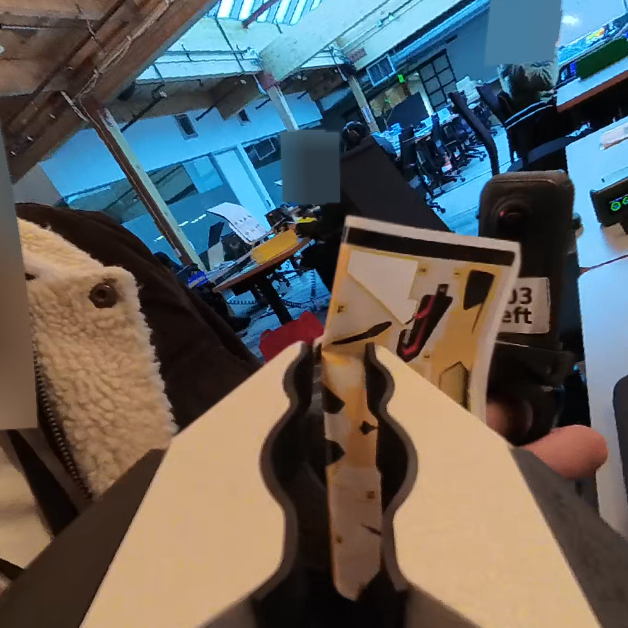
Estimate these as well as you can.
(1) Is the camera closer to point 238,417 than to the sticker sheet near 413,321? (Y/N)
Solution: Y.
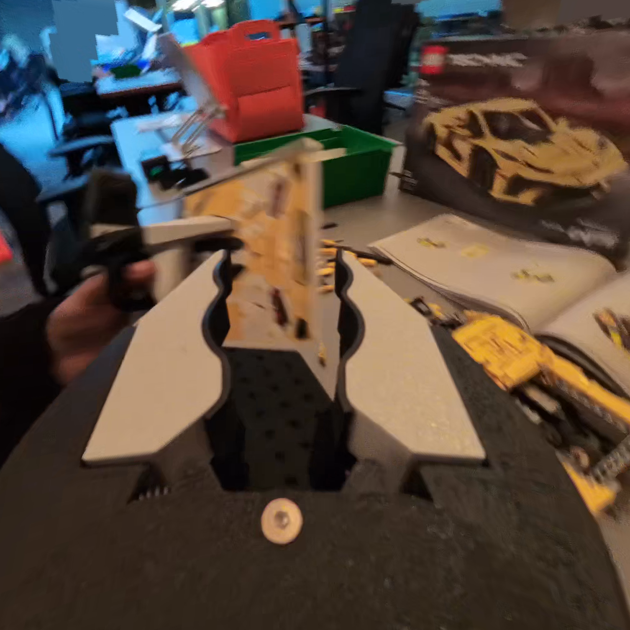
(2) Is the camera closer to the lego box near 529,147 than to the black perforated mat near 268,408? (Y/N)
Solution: N.
